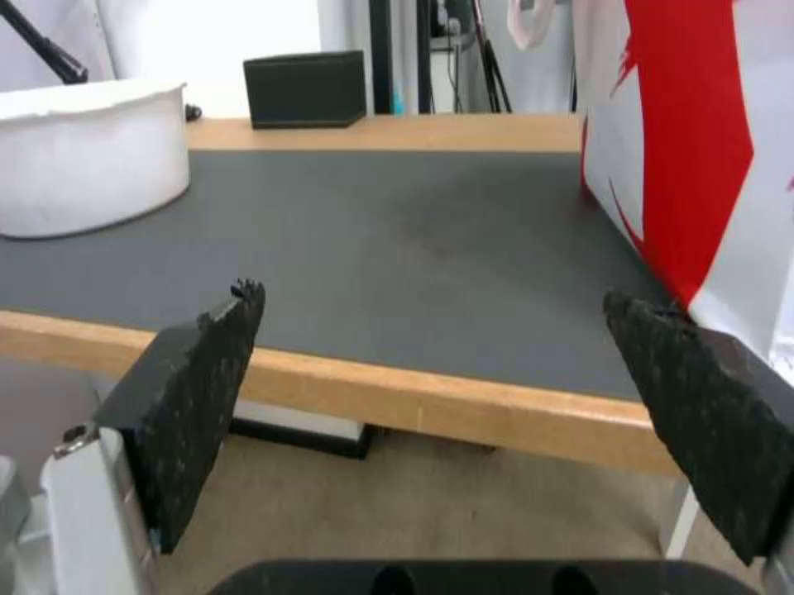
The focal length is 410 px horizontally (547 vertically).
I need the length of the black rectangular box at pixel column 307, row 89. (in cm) 22.2
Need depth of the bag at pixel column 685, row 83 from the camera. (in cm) 18.9
